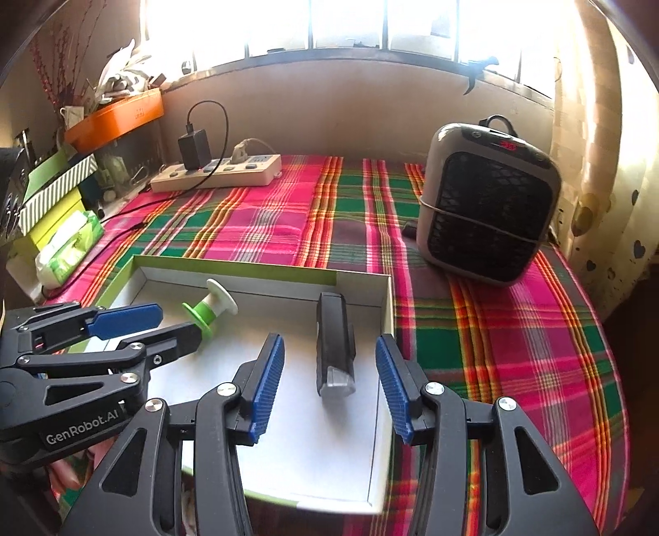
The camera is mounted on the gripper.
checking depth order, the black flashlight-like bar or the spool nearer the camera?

black flashlight-like bar

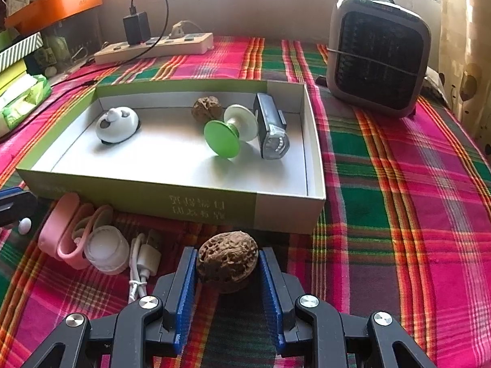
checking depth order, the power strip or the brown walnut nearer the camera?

brown walnut

